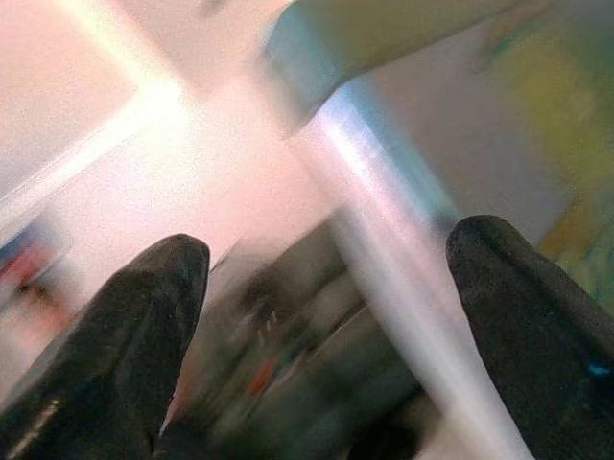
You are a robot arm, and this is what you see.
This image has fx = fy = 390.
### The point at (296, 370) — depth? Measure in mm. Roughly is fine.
854 millimetres

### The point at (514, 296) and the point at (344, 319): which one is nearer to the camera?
the point at (514, 296)

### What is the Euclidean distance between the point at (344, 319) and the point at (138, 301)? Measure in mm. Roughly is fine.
832 millimetres

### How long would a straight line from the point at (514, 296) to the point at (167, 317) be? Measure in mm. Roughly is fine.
66 millimetres

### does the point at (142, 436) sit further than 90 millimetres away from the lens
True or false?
false

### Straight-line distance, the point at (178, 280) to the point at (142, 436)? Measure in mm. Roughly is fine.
29 millimetres

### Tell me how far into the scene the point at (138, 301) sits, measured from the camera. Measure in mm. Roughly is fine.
65 millimetres

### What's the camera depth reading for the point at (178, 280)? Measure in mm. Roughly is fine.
79 millimetres

